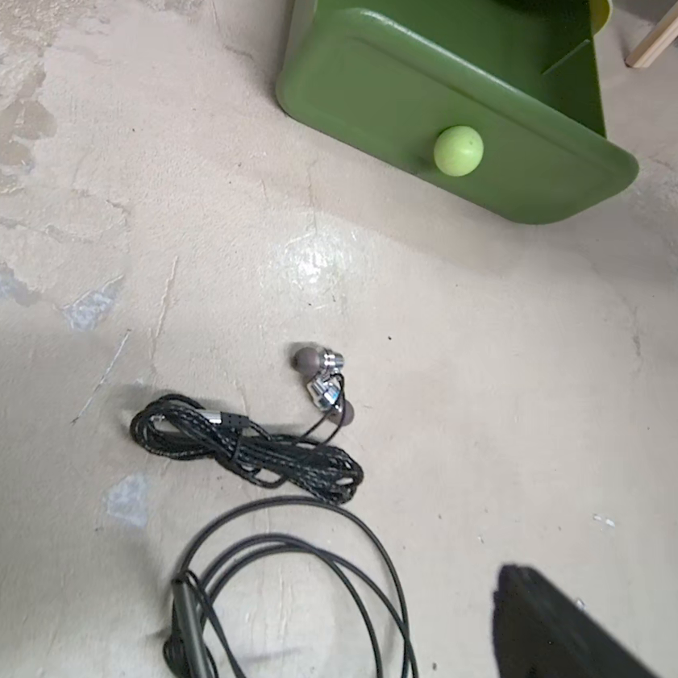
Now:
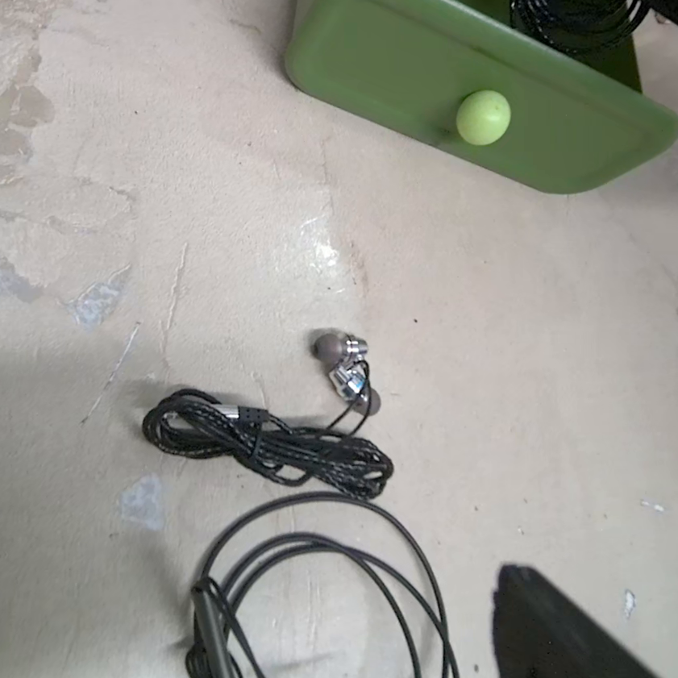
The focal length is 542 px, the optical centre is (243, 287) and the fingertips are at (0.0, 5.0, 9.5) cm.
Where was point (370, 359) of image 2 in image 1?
[346, 372]
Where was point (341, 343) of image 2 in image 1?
[319, 356]
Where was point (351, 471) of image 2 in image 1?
[324, 476]
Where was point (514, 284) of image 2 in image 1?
[483, 307]
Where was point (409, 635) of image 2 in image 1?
[372, 633]
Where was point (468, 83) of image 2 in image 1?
[445, 118]
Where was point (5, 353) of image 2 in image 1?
[2, 353]
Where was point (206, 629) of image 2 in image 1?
[184, 620]
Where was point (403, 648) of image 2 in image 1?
[367, 645]
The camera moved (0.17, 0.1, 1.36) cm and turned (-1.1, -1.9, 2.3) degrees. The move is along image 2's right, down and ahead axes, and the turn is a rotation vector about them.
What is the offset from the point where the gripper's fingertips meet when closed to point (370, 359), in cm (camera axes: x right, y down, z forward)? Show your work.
Same point in image 1: (346, 372)
Lens distortion: small
With the camera's turn undone = (346, 372) rotated by (1.1, 1.9, -2.3) degrees = (368, 357)
Disparity in x = 368 − 370 = -2 px, too small to triangulate
Depth ≈ 23.6 cm
Right of the camera ≈ 5.6 cm
Down from the camera ≈ 2.9 cm
From the fingertips = (right, down, depth) − fingertips = (5.6, 2.9, 23.6) − (0.0, 5.0, 9.5) = (5.6, -2.1, 14.1) cm
Between the fingers? no
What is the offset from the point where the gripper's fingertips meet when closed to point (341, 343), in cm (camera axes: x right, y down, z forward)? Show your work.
Same point in image 1: (319, 356)
Lens distortion: small
With the camera's turn undone = (319, 356) rotated by (1.1, 1.9, -2.3) degrees = (340, 342)
Disparity in x = 340 − 341 = -1 px, too small to triangulate
Depth ≈ 22.3 cm
Right of the camera = (x − centre x) × depth / focal length = (341 − 243) × 22.3 / 542 = 4.0 cm
Down from the camera = (y − centre y) × depth / focal length = (343 − 287) × 22.3 / 542 = 2.3 cm
From the fingertips = (right, down, depth) − fingertips = (4.0, 2.3, 22.3) − (0.0, 5.0, 9.5) = (4.0, -2.7, 12.8) cm
Between the fingers? no
